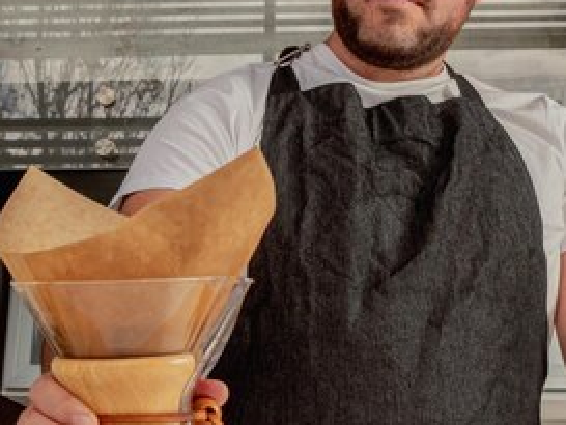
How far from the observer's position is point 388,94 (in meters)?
1.51

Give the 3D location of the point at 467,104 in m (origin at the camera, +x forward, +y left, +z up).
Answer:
(1.46, -0.20, 0.12)

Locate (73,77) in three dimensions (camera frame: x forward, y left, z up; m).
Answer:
(2.73, 0.41, 0.27)

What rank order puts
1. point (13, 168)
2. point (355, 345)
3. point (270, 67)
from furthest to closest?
point (13, 168), point (270, 67), point (355, 345)

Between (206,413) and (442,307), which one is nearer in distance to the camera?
(206,413)

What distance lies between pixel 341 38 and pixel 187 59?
1.23 metres

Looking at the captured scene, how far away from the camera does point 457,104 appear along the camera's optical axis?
145 cm

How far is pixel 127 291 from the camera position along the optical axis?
0.56 m

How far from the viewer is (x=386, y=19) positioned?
1.45 metres

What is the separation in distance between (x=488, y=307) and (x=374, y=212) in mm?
145

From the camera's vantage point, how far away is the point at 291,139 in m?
1.41

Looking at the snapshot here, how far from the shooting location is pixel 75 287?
56 cm

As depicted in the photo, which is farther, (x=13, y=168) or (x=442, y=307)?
(x=13, y=168)

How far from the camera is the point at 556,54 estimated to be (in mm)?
2651

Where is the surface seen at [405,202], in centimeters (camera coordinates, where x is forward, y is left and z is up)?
(137, -12, 1)

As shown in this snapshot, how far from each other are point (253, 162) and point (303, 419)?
70cm

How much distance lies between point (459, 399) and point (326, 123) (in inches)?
13.0

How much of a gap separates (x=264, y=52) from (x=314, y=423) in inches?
61.2

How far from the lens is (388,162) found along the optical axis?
4.59 feet

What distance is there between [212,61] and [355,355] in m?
1.54

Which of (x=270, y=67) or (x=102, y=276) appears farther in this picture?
(x=270, y=67)

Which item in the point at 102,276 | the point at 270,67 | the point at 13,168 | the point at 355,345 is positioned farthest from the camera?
the point at 13,168

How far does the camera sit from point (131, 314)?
1.86 ft
